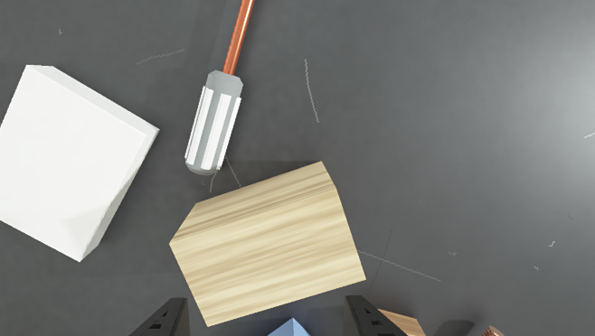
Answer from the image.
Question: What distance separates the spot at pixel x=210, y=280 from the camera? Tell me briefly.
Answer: 16.2 cm.

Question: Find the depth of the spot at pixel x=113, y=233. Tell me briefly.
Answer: The camera is 21.0 cm from the spot at pixel x=113, y=233.

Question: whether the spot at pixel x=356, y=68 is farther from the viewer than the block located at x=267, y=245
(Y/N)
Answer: Y

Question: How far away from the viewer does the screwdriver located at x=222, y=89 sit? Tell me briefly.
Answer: Its depth is about 17.4 cm.

